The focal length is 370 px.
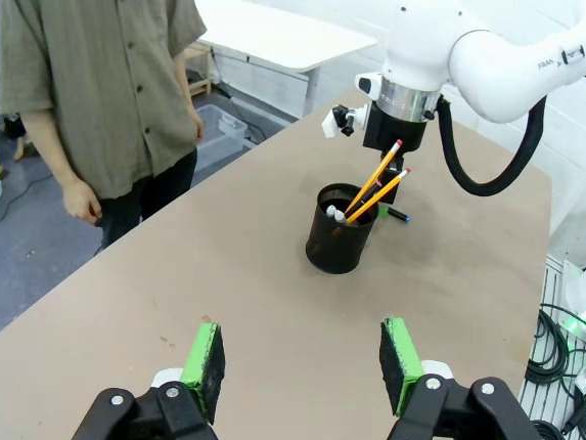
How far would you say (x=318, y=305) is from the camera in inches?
18.56

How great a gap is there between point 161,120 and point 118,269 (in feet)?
1.426

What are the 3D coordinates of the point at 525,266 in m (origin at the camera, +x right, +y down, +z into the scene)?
(0.414, 0.080, 0.569)

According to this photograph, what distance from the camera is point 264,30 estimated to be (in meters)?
1.224

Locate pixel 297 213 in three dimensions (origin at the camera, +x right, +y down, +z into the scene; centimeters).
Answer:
(0.6, -1.1, 58.6)

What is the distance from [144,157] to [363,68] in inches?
60.83

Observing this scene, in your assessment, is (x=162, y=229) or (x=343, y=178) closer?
(x=162, y=229)

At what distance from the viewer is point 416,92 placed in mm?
441

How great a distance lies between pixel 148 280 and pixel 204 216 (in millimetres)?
139

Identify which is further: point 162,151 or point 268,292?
point 162,151

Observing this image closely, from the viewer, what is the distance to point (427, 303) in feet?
1.621

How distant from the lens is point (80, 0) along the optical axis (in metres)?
0.498

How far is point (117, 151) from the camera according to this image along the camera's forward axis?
2.408 ft

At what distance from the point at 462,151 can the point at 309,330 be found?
0.594 meters

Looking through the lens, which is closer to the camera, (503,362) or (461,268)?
(503,362)

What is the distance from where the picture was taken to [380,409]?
37.9 centimetres

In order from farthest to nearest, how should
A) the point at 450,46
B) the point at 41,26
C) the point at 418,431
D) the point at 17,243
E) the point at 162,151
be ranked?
the point at 17,243 > the point at 162,151 > the point at 41,26 > the point at 450,46 > the point at 418,431

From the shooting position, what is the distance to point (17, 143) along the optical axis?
6.814 feet

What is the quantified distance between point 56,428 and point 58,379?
0.061m

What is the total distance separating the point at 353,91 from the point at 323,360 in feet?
2.410

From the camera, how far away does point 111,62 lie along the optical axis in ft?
2.021

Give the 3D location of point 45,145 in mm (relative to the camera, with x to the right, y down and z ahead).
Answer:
(-505, -156, 632)

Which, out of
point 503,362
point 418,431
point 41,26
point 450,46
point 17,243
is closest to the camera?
point 418,431
